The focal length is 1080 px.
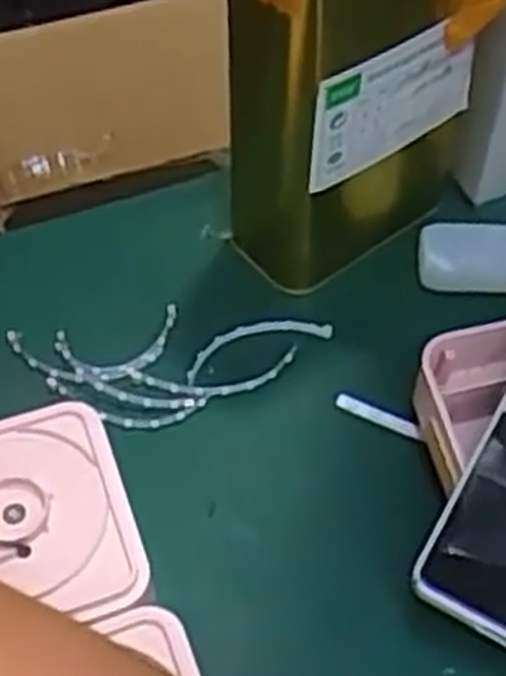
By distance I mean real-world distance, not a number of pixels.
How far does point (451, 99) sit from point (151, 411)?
0.203m

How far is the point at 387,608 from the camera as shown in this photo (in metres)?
0.459

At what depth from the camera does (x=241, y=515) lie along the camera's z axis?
1.604 feet

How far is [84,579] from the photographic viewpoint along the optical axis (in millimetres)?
416

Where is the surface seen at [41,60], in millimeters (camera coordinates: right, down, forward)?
(-228, -299, 1165)

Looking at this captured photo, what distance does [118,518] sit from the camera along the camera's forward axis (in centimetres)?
43.3

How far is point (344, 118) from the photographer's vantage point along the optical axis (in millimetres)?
459

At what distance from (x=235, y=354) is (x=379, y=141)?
0.125 m

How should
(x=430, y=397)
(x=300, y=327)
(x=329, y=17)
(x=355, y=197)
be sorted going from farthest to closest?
(x=355, y=197), (x=300, y=327), (x=430, y=397), (x=329, y=17)

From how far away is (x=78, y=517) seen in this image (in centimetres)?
43.5

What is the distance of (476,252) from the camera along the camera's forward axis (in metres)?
0.538

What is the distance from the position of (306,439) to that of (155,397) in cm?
7.3

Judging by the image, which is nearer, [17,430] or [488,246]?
[17,430]

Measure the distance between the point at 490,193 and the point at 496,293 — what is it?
62mm

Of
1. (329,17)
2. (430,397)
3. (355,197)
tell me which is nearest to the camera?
(329,17)

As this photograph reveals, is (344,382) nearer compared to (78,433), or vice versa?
(78,433)

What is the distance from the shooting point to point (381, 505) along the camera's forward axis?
0.486 meters

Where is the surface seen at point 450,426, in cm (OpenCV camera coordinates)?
(8.7, 3.9, 47.4)

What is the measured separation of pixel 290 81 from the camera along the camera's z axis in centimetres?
45.4

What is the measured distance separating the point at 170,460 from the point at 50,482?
75 millimetres

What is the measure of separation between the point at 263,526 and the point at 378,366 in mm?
95

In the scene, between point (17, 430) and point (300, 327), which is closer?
point (17, 430)

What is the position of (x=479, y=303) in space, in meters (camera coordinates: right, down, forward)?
(0.115, -0.017, 0.539)
